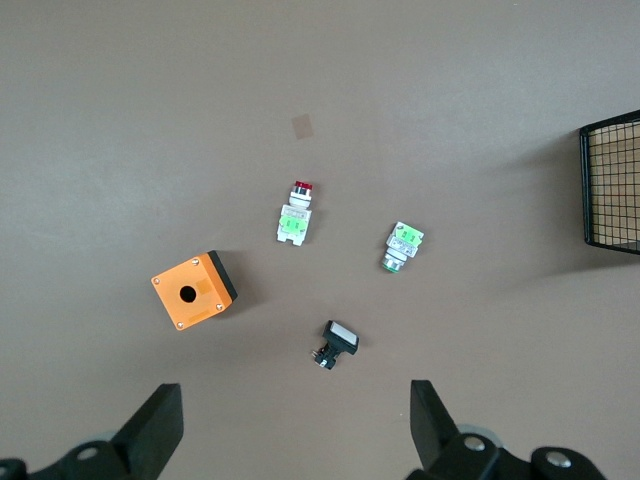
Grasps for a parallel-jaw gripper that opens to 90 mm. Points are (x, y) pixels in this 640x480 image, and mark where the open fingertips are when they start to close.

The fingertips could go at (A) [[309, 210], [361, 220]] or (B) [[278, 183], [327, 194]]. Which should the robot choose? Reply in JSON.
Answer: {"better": "B", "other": "finger_hits_object"}

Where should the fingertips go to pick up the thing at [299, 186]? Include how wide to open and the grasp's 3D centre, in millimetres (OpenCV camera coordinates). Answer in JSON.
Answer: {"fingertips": [[276, 208], [317, 218]], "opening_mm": 58, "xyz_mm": [-36, -42, 529]}

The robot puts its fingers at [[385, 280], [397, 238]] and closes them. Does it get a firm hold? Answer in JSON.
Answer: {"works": false, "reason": "finger_hits_object"}

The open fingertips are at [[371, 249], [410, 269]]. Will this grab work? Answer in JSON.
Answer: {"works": true}

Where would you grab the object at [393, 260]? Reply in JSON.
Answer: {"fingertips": [[379, 238], [417, 256]]}

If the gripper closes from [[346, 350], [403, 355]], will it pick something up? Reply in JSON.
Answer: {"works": false, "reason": "finger_hits_object"}

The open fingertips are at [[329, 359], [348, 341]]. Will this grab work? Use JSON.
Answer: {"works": false, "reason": "too_narrow"}

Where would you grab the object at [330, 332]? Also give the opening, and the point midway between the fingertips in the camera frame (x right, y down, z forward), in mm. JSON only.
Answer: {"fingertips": [[315, 321], [347, 360]], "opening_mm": 72, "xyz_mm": [12, 137, 548]}

